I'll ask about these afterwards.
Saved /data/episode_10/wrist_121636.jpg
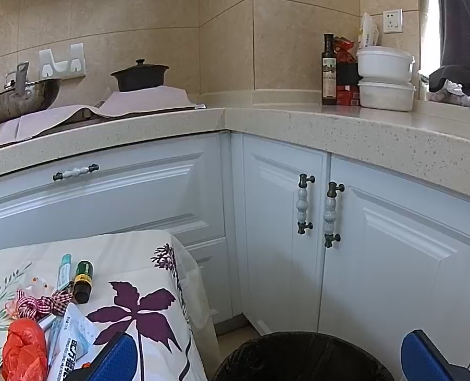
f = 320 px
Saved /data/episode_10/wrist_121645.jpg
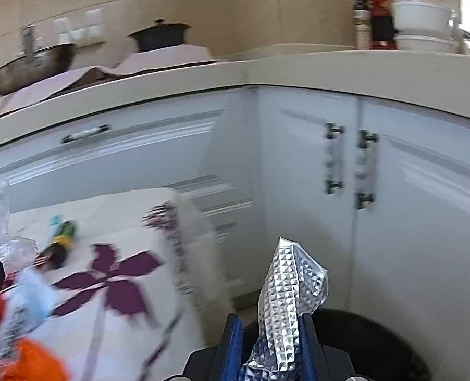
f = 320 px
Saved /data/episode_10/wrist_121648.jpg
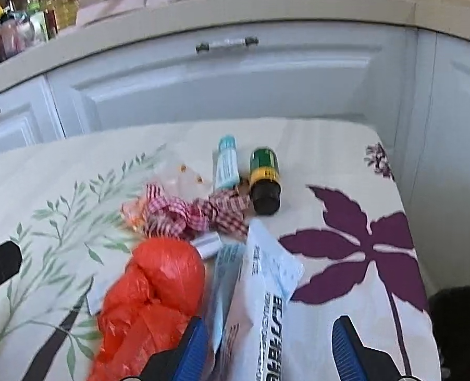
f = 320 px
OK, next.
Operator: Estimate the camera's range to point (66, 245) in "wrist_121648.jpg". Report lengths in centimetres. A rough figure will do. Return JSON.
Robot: {"result_cm": 24}
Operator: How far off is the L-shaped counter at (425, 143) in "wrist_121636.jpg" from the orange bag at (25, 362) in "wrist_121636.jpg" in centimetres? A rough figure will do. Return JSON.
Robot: {"result_cm": 46}
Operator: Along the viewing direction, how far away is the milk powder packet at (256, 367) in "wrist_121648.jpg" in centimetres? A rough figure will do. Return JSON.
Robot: {"result_cm": 11}
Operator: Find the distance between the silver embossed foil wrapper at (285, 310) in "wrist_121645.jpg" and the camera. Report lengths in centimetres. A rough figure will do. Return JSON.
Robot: {"result_cm": 11}
